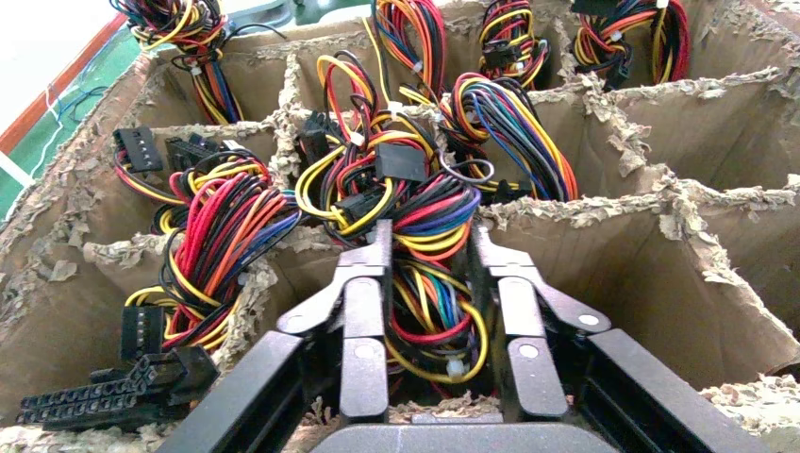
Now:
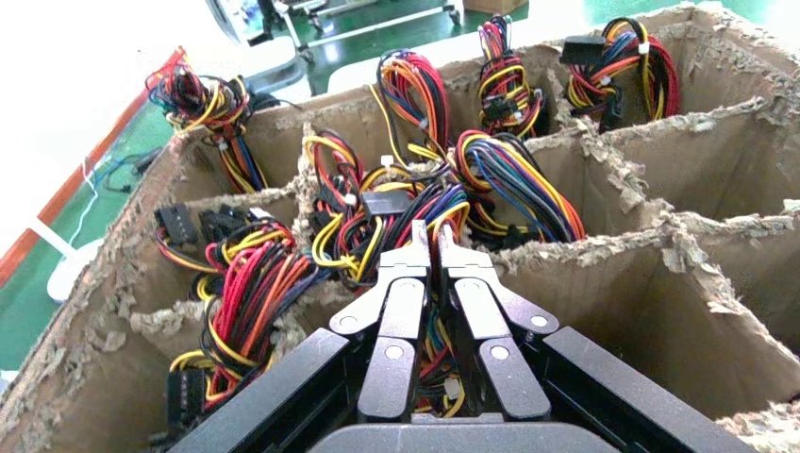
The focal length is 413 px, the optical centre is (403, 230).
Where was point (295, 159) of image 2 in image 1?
[276, 93]
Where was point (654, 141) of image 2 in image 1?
[660, 104]
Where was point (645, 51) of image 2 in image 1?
[663, 6]
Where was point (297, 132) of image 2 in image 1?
[280, 64]
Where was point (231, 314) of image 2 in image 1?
[195, 250]
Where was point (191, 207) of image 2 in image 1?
[158, 133]
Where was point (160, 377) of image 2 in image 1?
[115, 312]
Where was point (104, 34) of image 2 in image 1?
out of view
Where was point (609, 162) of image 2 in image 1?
[612, 123]
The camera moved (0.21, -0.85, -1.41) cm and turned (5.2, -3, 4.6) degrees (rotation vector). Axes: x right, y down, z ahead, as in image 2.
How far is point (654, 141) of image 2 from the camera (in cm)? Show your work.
Match in image 1: (660, 104)
Lens distortion: small
Without the rotation = (660, 104) rotated by (-5.2, 3, -4.6) degrees = (674, 119)
Parallax in y = 119 - 141 = -22 px
Pixels from centre = 119 - 230 = -111 px
Depth = (focal length · move down - pixels from centre · move ahead) / parallax = (413 · (-0.85) - (-111) · (-1.41)) / (-22) = (-351.05 - 156.51) / (-22) = -507.56 / (-22) = 23.1 cm
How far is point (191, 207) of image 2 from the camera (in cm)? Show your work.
Match in image 1: (158, 133)
Lens distortion: small
Without the rotation = (158, 133) rotated by (-5.2, 3, -4.6) degrees = (185, 192)
Parallax in y = 192 - 207 = -15 px
Pixels from centre = 192 - 230 = -38 px
Depth = (focal length · move down - pixels from centre · move ahead) / parallax = (413 · (-0.85) - (-38) · (-1.41)) / (-15) = (-351.05 - 53.58) / (-15) = -404.63 / (-15) = 27.0 cm
